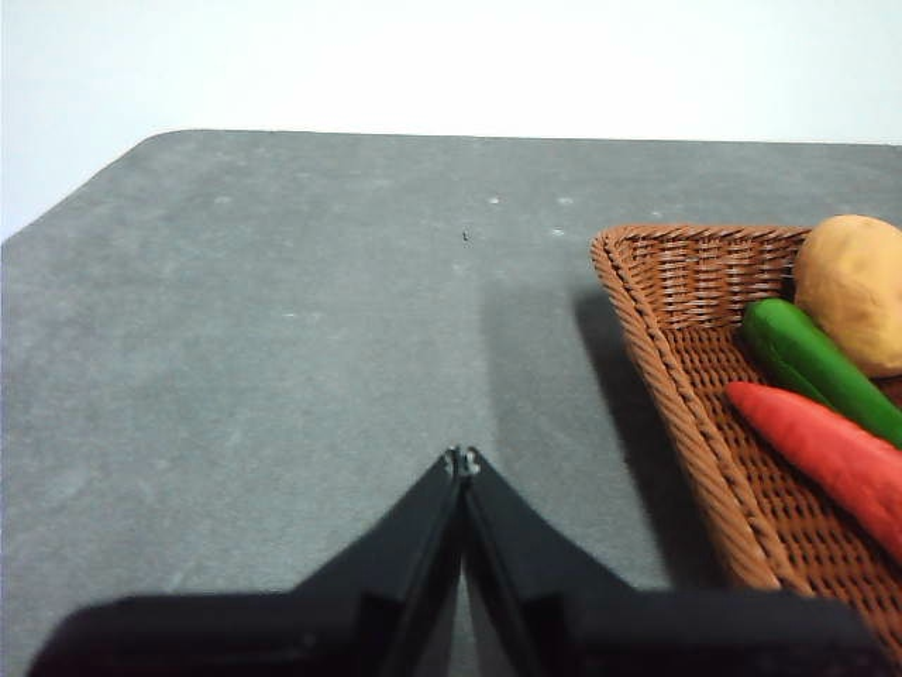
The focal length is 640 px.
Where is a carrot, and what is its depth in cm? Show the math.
Location: (856, 466)
Opposite edges: (811, 478), (858, 427)
Apparent span = √((858 - 811)² + (478 - 427)²) = 69 px
Real span ≈ 2.9 cm
Distance from the camera = focal length · real span / apparent span = 640 · 2.9 / 69 = 26.9 cm
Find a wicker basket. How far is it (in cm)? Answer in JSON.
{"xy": [681, 282], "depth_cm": 38.2}
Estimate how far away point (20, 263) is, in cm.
44.4
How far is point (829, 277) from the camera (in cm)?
33.1
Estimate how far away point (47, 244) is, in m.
0.469
